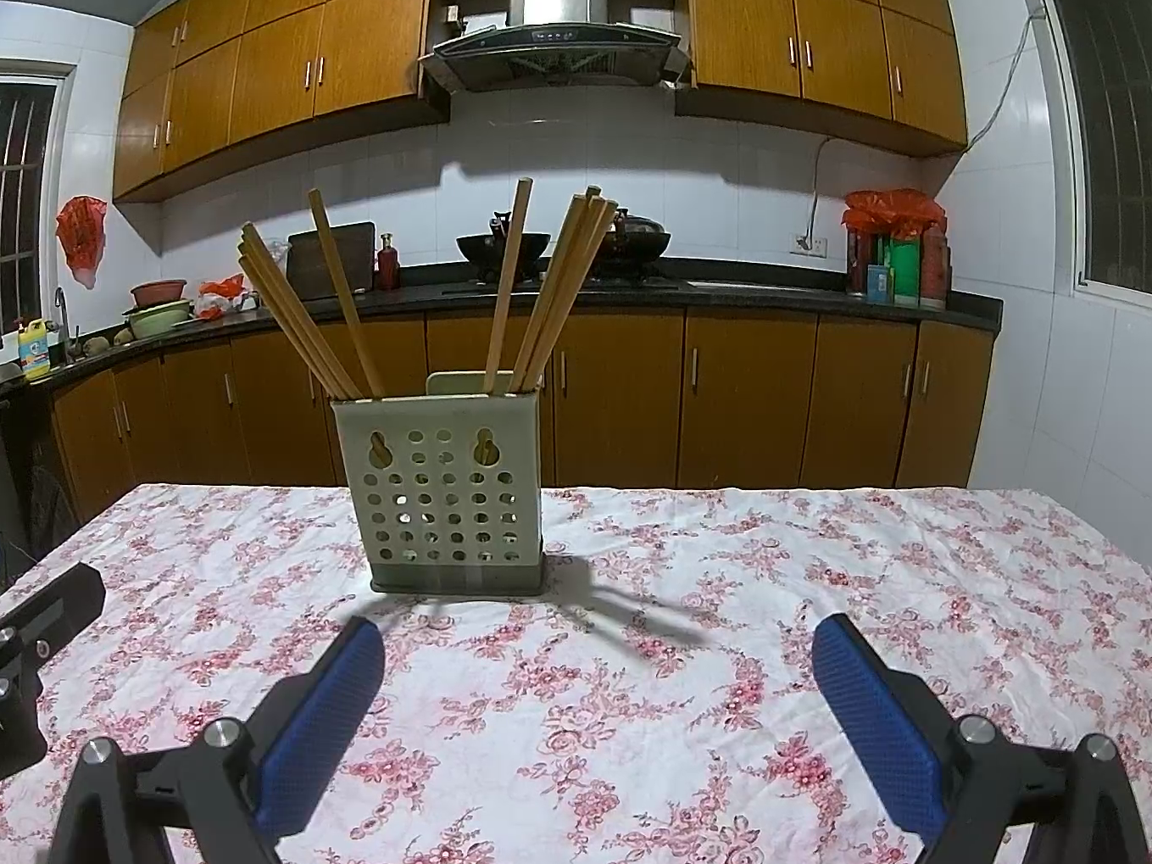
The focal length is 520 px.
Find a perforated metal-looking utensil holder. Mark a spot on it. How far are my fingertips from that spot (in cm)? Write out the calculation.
Where the fingertips would meet: pixel (604, 622), depth: about 12.9 cm
Perforated metal-looking utensil holder: pixel (444, 471), depth: about 32.1 cm
Ahead = object depth - fingertip depth = 32.1 - 12.9 = 19.2 cm
Right of the fingertips: about -10.0 cm
Down from the fingertips: about -4.1 cm
Straight-line distance = sqrt(ahead^2 + right^2 + down^2) = sqrt(19.2^2 + (-10.0)^2 + (-4.1)^2) = 22.0 cm
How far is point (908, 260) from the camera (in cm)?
165.9
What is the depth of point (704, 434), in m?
1.594
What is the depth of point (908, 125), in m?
1.338
